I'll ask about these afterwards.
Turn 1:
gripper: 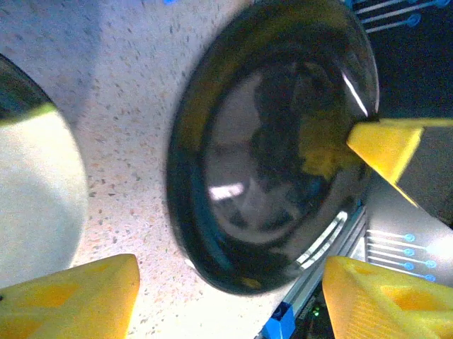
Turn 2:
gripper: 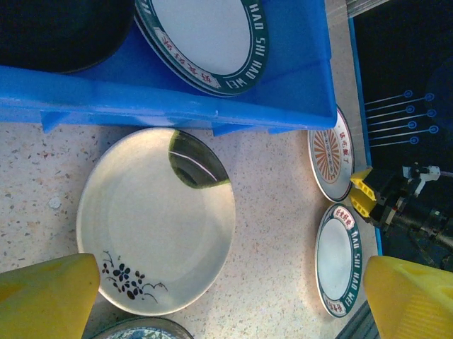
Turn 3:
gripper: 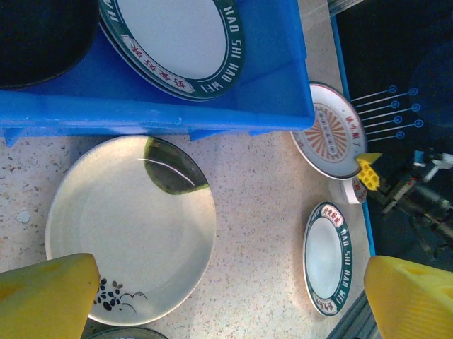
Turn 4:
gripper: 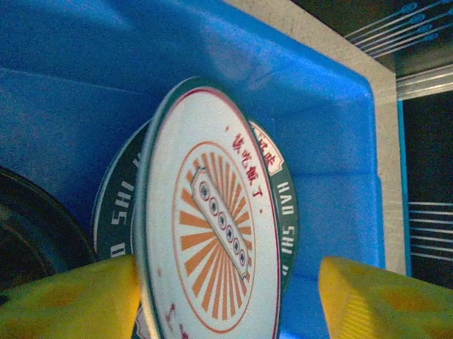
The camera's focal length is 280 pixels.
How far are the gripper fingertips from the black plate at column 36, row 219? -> 93 mm from the fingertips.
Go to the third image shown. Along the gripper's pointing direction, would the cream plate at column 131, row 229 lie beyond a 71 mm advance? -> yes
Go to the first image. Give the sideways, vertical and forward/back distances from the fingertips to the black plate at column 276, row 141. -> About 25 mm right, 17 mm up and 76 mm forward.
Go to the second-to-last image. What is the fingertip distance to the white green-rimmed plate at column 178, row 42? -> About 250 mm.
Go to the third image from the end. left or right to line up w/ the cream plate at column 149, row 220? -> Left, judging by the image.
